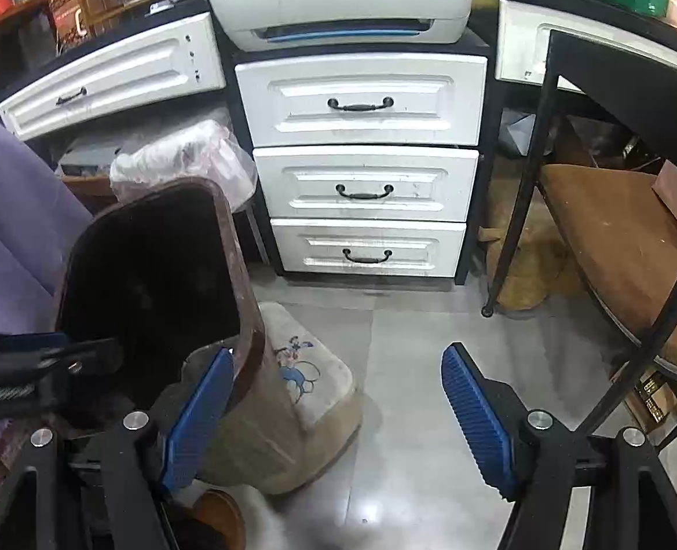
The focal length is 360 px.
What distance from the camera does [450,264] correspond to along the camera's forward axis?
81.1 cm

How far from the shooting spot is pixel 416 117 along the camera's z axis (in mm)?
564

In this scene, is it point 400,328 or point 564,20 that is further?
point 400,328

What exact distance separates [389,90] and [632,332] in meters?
0.51

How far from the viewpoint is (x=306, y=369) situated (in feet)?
1.80

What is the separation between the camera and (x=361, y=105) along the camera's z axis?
541 mm

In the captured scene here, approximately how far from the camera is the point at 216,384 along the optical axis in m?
0.10

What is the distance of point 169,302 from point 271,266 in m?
0.44

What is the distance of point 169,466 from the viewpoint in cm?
6.3

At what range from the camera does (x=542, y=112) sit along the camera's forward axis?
0.43m

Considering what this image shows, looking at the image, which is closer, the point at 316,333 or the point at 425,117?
the point at 425,117

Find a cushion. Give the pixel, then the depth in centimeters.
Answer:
(314,375), 54.1 centimeters

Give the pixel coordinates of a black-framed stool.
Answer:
(644,277)

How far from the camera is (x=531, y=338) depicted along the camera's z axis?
0.78m

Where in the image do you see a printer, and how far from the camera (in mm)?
(343, 4), 401 mm

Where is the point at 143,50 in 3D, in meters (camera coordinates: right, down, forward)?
(-0.366, -0.414, 0.492)

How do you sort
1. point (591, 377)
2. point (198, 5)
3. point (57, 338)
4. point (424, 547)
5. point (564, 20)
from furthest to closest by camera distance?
1. point (591, 377)
2. point (424, 547)
3. point (198, 5)
4. point (564, 20)
5. point (57, 338)

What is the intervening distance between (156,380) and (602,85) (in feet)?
2.29

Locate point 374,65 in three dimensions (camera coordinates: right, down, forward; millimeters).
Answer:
(58, -334, 497)

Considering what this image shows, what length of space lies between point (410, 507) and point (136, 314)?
0.59 m
